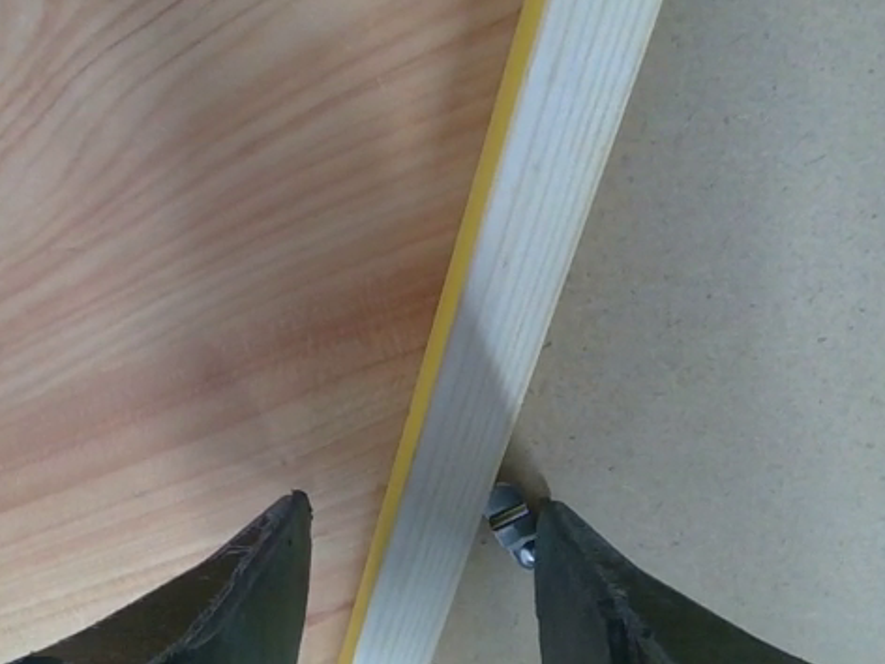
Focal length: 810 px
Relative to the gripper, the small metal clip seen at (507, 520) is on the right.
